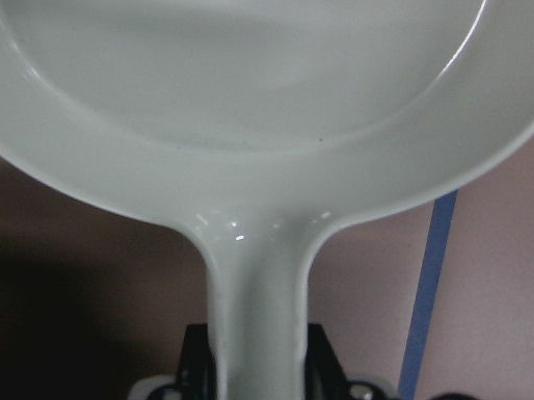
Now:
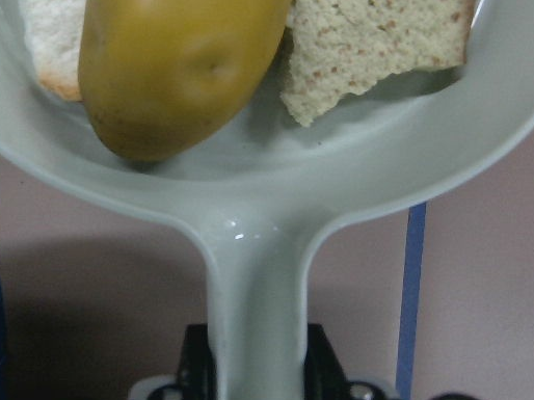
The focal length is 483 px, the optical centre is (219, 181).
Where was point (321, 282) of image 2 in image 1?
hidden
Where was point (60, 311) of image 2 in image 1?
[12, 246]
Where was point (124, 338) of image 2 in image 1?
[88, 283]
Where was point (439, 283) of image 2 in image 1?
[471, 246]
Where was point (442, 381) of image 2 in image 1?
[457, 359]
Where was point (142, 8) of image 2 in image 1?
out of view
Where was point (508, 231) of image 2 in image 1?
out of view
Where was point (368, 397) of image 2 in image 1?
on the gripper
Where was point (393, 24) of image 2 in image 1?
out of view
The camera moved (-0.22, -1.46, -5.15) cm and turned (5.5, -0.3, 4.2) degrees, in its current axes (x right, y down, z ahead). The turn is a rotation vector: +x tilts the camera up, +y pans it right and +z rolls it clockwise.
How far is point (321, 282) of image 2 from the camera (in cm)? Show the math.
Match in image 1: hidden, so can't triangulate
Depth by eye ~ 27.7 cm
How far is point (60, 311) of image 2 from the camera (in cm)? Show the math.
Match in image 1: (12, 246)
Lens distortion: small
With the camera's turn undone = (12, 246) rotated by (-5.5, 0.3, -4.2) degrees = (18, 309)
Shift in x = 18 - 60 = -42 px
Pixels from centre = 18 - 219 = -201 px
Depth = (focal length * move right - pixels from centre * move ahead) / shift = (483 * (-0.22) - (-201) * (-5.15)) / (-42) = (-106.26 - 1035.15) / (-42) = -1141.41 / (-42) = 27.2 cm
